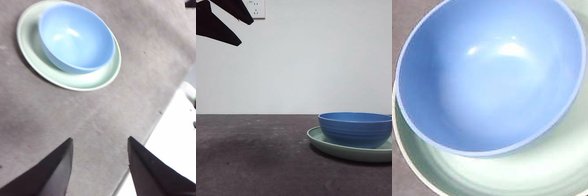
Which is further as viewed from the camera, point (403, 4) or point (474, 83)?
point (403, 4)

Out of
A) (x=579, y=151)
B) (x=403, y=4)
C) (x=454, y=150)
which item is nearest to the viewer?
(x=454, y=150)

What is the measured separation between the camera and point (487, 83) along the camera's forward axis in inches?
13.58

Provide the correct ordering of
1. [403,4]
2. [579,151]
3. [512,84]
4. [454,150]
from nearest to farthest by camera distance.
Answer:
[454,150], [579,151], [512,84], [403,4]

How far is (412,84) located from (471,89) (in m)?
0.056

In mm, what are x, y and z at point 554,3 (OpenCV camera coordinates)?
(45, -67, 297)

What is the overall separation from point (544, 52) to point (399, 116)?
129mm

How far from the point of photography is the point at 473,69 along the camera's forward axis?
35.1 centimetres

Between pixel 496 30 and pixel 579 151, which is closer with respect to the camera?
pixel 579 151

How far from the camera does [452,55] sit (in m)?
0.344

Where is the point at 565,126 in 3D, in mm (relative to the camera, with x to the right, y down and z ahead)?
(57, 22, 311)

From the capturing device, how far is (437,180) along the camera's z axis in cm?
29.9

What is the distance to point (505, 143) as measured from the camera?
11.83 inches

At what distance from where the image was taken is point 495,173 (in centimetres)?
30.5

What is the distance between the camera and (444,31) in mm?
333

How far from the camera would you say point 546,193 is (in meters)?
0.283

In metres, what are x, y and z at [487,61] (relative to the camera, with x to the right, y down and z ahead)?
(-0.002, -0.031, 0.351)

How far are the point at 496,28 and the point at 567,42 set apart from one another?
0.067 meters

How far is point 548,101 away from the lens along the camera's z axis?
32.0 cm

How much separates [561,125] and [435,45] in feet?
0.395

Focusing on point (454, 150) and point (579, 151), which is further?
point (579, 151)

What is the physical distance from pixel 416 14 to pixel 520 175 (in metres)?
0.193

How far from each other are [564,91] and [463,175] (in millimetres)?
98
